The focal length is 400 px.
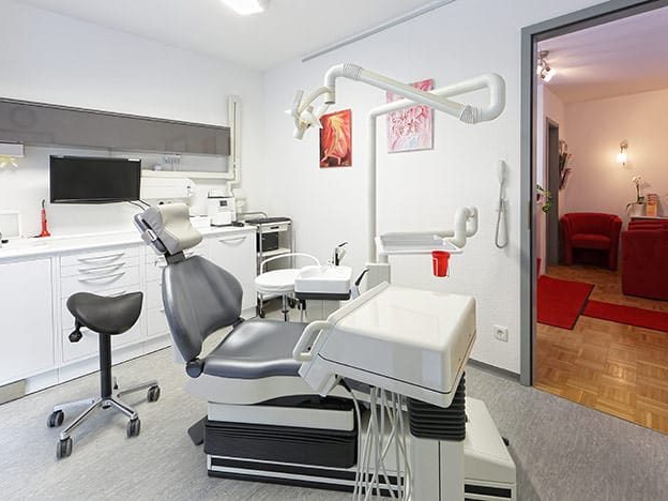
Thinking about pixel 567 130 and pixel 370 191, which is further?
pixel 567 130

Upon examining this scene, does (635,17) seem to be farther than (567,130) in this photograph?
No

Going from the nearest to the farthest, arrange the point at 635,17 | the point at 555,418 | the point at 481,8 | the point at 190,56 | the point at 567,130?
the point at 555,418 < the point at 481,8 < the point at 635,17 < the point at 190,56 < the point at 567,130

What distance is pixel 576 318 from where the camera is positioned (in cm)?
387

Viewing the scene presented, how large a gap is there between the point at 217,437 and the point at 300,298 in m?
0.77

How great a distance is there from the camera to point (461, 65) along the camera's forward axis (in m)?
2.76

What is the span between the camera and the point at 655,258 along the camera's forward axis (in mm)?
4308

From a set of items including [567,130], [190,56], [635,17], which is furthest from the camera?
[567,130]

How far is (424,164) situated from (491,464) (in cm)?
212

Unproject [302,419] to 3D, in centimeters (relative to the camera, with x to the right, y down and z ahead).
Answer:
(-14, 74, 176)

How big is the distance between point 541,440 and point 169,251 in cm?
212

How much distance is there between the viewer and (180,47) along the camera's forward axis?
3.76 meters

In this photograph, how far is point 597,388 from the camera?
2.53 meters

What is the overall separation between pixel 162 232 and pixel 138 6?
2.08 m

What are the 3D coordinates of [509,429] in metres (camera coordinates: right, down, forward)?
(0.94, 0.97, 2.13)

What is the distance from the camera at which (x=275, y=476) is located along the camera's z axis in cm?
180

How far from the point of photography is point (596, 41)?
3720mm

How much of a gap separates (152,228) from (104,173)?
1.63m

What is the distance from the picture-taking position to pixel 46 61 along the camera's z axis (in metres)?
3.01

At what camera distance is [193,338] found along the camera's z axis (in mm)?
1832

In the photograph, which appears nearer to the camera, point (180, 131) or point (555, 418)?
point (555, 418)

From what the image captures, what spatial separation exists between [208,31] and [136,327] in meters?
2.51

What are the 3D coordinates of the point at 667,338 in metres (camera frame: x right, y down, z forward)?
(2.79, 0.74, 3.28)
